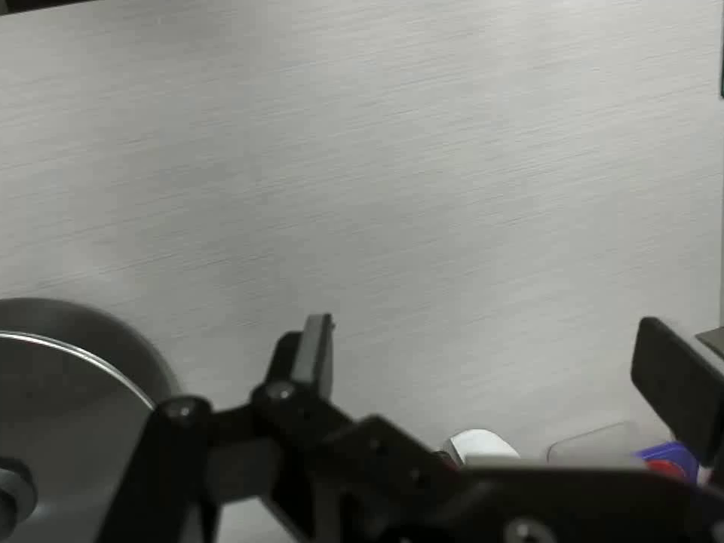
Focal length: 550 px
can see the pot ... true
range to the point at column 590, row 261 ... 23 inches
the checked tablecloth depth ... not visible
